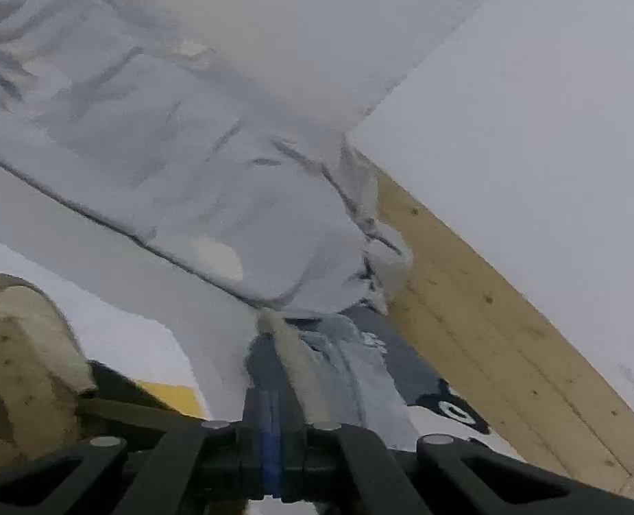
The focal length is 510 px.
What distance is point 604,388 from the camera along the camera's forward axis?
0.995 m

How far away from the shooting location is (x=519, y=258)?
128.7 cm

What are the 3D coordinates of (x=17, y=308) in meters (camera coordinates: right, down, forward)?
(-0.164, 0.027, 0.247)

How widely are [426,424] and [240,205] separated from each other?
51.6cm

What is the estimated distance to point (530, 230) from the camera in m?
1.307

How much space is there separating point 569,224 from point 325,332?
3.027ft

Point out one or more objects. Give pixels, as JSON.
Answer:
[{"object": "brown shoe", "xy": [17, 380]}]

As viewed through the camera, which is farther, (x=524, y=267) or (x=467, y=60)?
(x=467, y=60)

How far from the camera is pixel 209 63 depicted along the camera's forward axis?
1145mm

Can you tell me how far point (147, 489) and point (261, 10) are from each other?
57.61 inches

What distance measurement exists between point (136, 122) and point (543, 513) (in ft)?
2.690

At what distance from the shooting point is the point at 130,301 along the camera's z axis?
49.9 centimetres

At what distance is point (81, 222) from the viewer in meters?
0.540

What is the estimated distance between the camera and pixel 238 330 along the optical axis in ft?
2.321

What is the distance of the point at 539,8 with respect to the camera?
159.6 centimetres

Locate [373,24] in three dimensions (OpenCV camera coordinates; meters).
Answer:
(0.199, -0.768, 1.566)

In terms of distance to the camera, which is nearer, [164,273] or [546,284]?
[164,273]

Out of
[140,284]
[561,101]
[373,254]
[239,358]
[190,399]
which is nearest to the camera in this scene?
[190,399]
